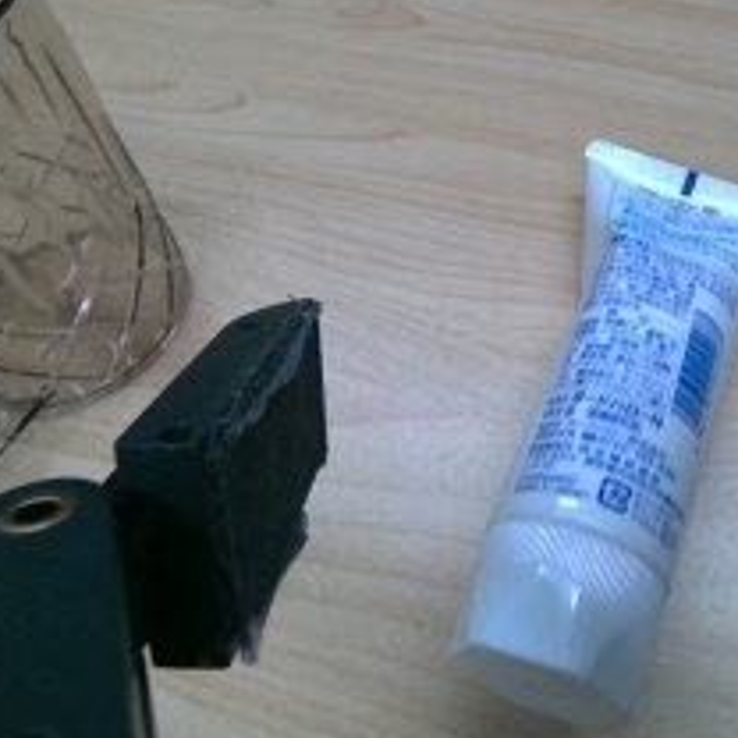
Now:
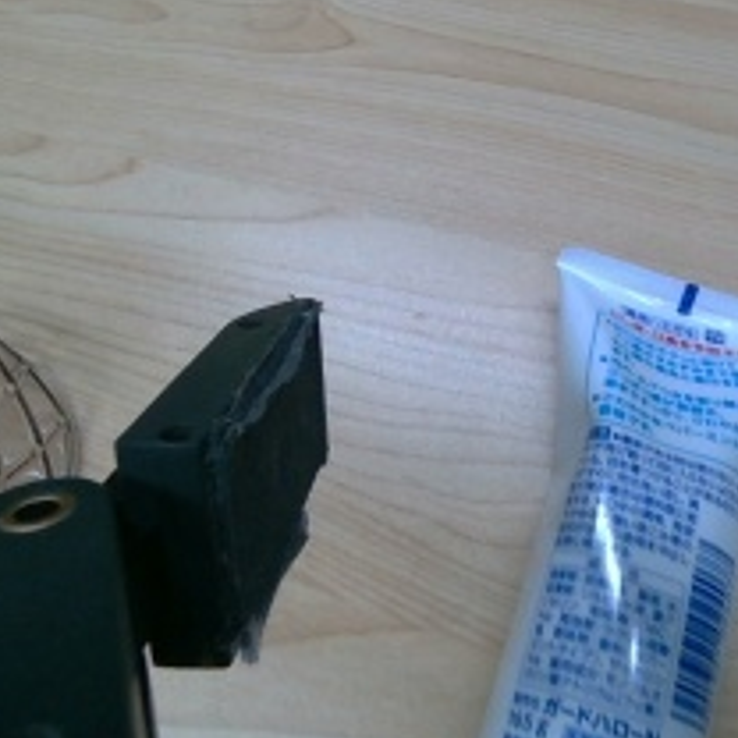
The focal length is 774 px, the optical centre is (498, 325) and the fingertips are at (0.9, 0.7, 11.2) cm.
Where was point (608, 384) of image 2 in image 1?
[619, 246]
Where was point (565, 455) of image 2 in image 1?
[584, 297]
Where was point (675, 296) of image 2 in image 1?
[679, 180]
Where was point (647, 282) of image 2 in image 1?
[656, 169]
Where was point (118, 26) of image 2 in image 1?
[233, 11]
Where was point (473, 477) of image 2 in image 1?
[511, 311]
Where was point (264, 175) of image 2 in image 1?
[348, 109]
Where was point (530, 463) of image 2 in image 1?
[556, 302]
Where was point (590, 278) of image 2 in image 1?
[610, 164]
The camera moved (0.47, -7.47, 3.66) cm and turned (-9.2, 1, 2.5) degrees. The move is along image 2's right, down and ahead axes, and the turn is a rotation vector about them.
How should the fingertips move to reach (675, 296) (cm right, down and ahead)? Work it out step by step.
Same point in image 1: (679, 180)
Lens distortion: small
With the camera's turn undone = (679, 180) rotated by (9.2, -1, -2.5) degrees = (663, 39)
Shift in y = 39 − 296 = -257 px
Pixels from centre = 39 − 325 = -286 px
Depth = (focal length × move down − pixels from centre × move ahead) / shift = (774 × (-7.47) − (-286) × 3.66) / (-257) = (-5781.78 − (-1046.76)) / (-257) = -4735.02 / (-257) = 18.4 cm
Right of the camera = (x − centre x) × depth / focal length = (675 − 498) × 18.4 / 774 = 4.2 cm
Down from the camera = (y − centre y) × depth / focal length = (296 − 325) × 18.4 / 774 = -0.7 cm
Offset = (right, down, depth) − fingertips = (4.2, -0.7, 18.4) − (0.9, 0.7, 11.2) = (3.3, -1.4, 7.2) cm
Between the fingers? no
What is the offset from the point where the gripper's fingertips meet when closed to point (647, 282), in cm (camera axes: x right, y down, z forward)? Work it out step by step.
Same point in image 1: (656, 169)
Lens distortion: small
With the camera's turn undone = (656, 169) rotated by (9.2, -1, -2.5) degrees = (639, 28)
Shift in y = 28 − 282 = -254 px
Pixels from centre = 28 − 325 = -297 px
Depth = (focal length × move down − pixels from centre × move ahead) / shift = (774 × (-7.47) − (-297) × 3.66) / (-254) = (-5781.78 − (-1087.02)) / (-254) = -4694.76 / (-254) = 18.5 cm
Right of the camera = (x − centre x) × depth / focal length = (647 − 498) × 18.5 / 774 = 3.6 cm
Down from the camera = (y − centre y) × depth / focal length = (282 − 325) × 18.5 / 774 = -1.0 cm
Offset = (right, down, depth) − fingertips = (3.6, -1.0, 18.5) − (0.9, 0.7, 11.2) = (2.7, -1.7, 7.3) cm
Between the fingers? no
